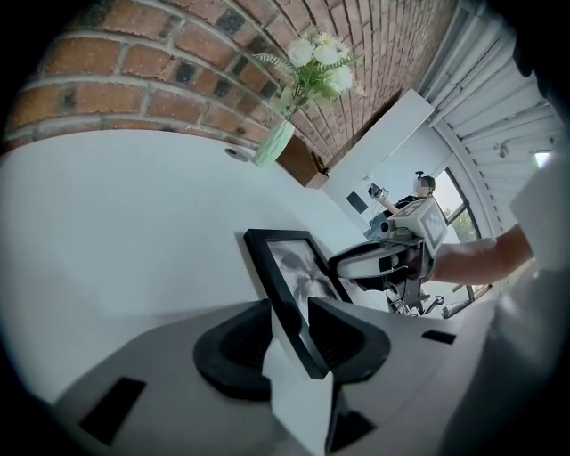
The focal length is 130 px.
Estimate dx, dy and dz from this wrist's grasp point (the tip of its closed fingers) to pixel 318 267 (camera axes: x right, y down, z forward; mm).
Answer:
(34, -3, 67)

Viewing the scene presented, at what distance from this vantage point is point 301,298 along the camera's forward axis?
0.125 m

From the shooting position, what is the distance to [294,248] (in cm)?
17.2

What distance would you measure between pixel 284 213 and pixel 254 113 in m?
0.286

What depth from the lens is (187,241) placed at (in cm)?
10.1

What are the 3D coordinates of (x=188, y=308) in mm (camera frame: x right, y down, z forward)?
(-67, 53, 72)

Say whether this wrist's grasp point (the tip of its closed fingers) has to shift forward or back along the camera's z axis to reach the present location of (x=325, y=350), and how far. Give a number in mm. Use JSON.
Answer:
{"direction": "back", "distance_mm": 39}

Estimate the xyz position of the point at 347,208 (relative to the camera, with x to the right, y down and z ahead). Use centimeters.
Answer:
(51.6, -18.5, 108.8)

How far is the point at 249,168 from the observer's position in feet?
0.902

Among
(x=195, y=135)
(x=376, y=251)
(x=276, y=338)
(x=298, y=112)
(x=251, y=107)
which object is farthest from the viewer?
(x=298, y=112)

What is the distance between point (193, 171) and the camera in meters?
0.157

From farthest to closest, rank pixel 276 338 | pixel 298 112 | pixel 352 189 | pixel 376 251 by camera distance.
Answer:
pixel 352 189
pixel 298 112
pixel 376 251
pixel 276 338

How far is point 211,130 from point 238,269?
318mm

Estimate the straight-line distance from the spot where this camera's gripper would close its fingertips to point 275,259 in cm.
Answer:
4.2

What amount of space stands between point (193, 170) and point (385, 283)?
0.346 m

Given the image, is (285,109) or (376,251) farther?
(285,109)

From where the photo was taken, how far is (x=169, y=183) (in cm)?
11.9

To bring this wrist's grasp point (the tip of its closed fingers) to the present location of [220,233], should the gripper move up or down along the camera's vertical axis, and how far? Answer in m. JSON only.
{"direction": "up", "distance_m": 0.050}

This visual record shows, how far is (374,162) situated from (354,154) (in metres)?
0.174

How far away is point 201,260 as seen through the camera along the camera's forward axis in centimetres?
10.0

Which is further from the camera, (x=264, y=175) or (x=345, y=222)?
(x=345, y=222)

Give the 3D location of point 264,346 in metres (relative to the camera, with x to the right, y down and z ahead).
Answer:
(-0.017, 0.085, 0.080)

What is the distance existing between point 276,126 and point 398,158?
229.5cm

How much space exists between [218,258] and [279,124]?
0.989 ft

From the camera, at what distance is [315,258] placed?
0.188m

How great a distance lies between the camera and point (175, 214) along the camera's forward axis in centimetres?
10.7

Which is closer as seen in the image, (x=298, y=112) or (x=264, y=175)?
(x=264, y=175)
